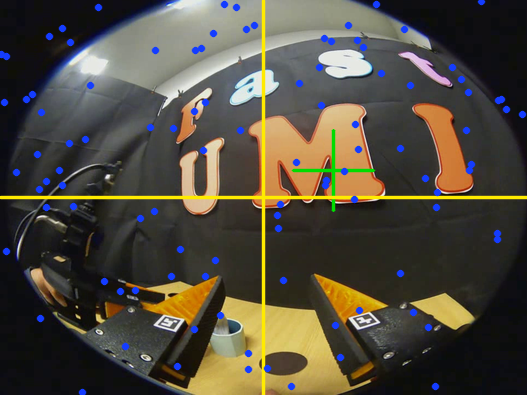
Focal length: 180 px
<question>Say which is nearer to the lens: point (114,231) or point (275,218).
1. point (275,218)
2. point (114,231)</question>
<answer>1.</answer>
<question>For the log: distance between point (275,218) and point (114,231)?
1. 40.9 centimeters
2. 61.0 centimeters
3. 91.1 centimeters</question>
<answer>3.</answer>
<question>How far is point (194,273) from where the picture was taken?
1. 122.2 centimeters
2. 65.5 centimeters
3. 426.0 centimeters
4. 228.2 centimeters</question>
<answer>2.</answer>
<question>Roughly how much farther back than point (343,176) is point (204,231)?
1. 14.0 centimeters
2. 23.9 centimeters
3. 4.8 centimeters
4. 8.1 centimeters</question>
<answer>2.</answer>
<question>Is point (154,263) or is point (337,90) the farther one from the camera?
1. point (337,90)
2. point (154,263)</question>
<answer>2.</answer>
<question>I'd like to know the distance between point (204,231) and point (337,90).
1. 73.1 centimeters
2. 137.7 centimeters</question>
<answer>1.</answer>
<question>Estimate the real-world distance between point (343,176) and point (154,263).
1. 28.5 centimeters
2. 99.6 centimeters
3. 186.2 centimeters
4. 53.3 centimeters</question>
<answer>2.</answer>
